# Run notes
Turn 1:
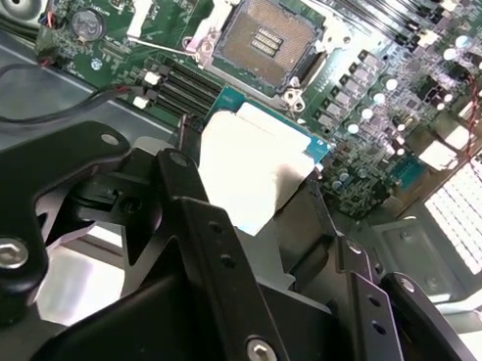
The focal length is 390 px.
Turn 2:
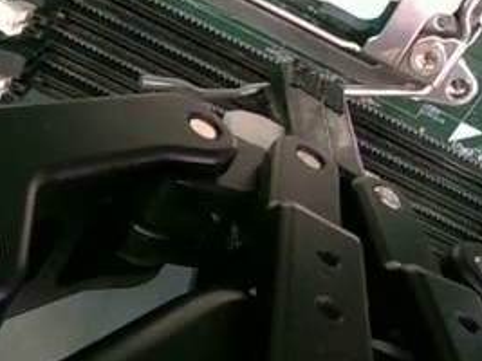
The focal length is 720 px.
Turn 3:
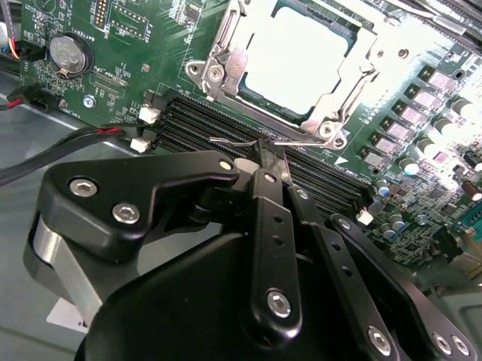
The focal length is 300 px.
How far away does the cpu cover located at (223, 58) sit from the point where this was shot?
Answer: 6.1 inches.
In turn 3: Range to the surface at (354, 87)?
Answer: 6.1 inches.
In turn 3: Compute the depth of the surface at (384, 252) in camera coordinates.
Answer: 8.5 inches.
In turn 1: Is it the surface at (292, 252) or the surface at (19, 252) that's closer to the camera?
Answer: The surface at (19, 252).
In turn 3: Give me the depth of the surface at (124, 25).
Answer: 6.2 inches.
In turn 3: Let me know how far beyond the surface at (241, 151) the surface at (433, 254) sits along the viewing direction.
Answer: 1.1 inches.
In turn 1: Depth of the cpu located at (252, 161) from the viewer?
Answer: 5.8 inches.
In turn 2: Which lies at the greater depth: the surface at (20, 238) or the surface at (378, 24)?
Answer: The surface at (378, 24).
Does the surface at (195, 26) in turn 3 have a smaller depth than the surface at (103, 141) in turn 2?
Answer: No.
